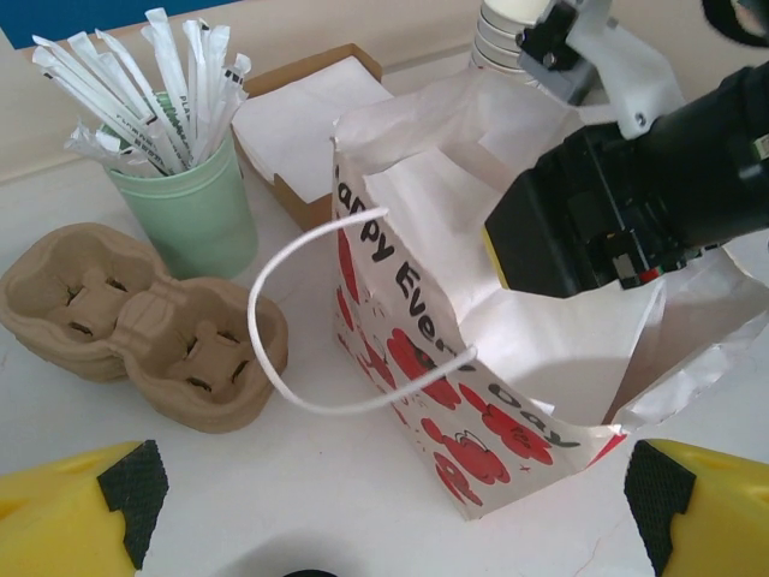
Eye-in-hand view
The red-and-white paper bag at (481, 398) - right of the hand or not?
yes
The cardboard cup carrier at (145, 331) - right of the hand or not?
no
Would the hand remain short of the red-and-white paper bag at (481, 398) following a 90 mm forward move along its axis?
yes
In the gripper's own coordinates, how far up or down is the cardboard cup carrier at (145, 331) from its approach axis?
110 mm down
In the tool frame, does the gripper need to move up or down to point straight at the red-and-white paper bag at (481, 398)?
down
